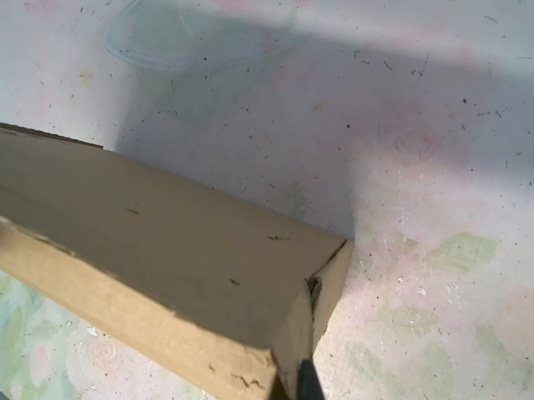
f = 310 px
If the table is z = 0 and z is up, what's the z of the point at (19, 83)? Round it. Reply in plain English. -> It's 0.00 m up.
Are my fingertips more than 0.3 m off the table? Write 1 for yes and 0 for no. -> 0
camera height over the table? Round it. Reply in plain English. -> The camera is at 0.28 m.
